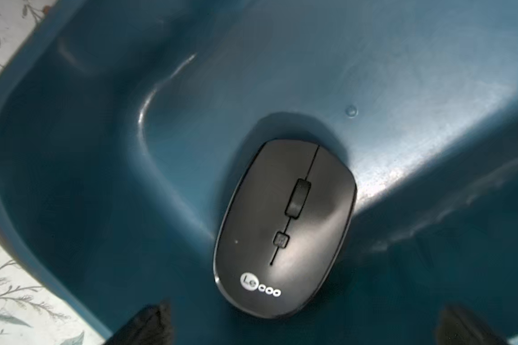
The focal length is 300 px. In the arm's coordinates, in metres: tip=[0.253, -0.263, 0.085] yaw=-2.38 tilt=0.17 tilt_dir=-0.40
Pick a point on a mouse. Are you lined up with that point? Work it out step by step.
Mouse: at (284, 229)
Where the gripper would land: (306, 236)
Offset right in the picture ~ -0.010 m
Offset up in the picture ~ 0.003 m
Picture right, in the arm's axes = (cos(yaw), sin(yaw)) = (cos(-2.38), sin(-2.38)) = (-0.724, -0.690)
Picture up, in the arm's axes = (-sin(yaw), cos(yaw)) = (0.690, -0.724)
Move = offset right * picture right + offset up * picture up = -0.010 * (-0.724, -0.690) + 0.003 * (0.690, -0.724) = (0.009, 0.005) m
Goal = tip + move = (0.253, -0.263) + (0.009, 0.005) = (0.262, -0.258) m
Distance to move = sqrt(0.009**2 + 0.005**2) = 0.010 m
Lined up (within 0.02 m)? 0.010 < 0.02, so yes
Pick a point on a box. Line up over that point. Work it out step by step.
Box: at (476, 19)
Where the gripper would land: (306, 236)
Offset right in the picture ~ 0.071 m
Offset up in the picture ~ 0.086 m
Picture right, in the arm's axes = (cos(yaw), sin(yaw)) = (cos(-2.38), sin(-2.38)) = (-0.724, -0.690)
Picture up, in the arm's axes = (-sin(yaw), cos(yaw)) = (0.690, -0.724)
Move = offset right * picture right + offset up * picture up = 0.071 * (-0.724, -0.690) + 0.086 * (0.690, -0.724) = (0.008, -0.111) m
Goal = tip + move = (0.253, -0.263) + (0.008, -0.111) = (0.261, -0.374) m
Distance to move = sqrt(0.008**2 + (-0.111)**2) = 0.111 m
Lined up before the move (within 0.02 m)? 0.111 >= 0.02, so no
